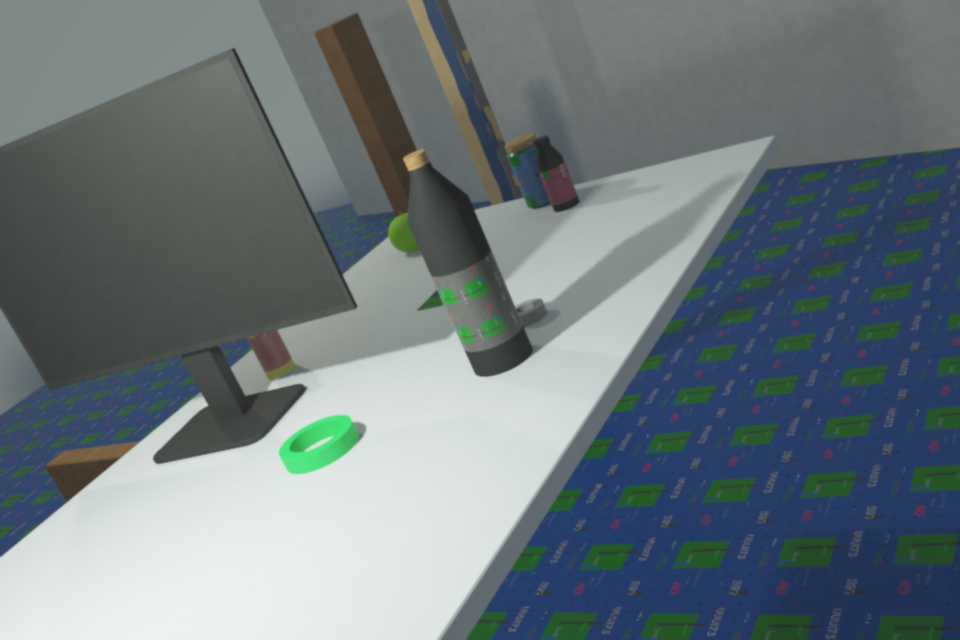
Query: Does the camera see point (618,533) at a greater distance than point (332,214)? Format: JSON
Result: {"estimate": false}
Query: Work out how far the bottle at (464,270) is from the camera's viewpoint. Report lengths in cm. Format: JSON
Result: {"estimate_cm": 140}
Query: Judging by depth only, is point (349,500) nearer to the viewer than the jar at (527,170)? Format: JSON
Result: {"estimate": true}
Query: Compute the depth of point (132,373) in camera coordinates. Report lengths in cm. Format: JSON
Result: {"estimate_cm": 581}
